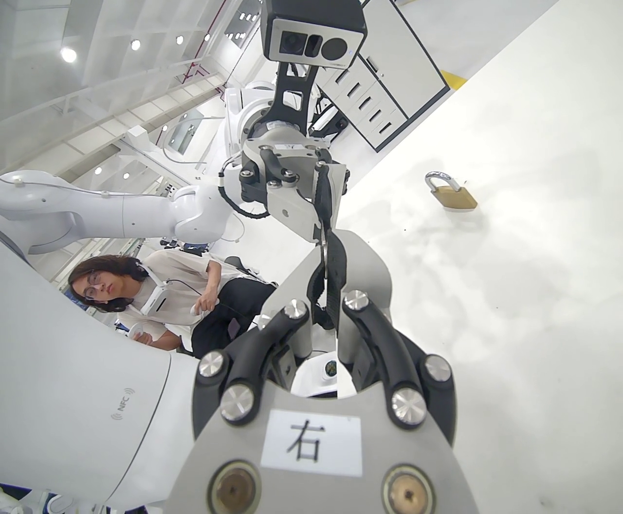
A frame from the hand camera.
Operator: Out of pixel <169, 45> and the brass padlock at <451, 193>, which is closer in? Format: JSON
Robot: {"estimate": "brass padlock at <451, 193>"}
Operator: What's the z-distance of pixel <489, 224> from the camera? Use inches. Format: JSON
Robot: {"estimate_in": 9.6}
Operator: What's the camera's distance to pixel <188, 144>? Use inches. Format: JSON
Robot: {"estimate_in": 208.4}
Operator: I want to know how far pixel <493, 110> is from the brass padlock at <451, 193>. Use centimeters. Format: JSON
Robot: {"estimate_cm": 16.7}
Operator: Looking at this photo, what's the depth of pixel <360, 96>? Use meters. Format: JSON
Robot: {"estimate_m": 1.424}
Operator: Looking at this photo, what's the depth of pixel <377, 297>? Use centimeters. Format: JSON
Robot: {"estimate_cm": 8.5}
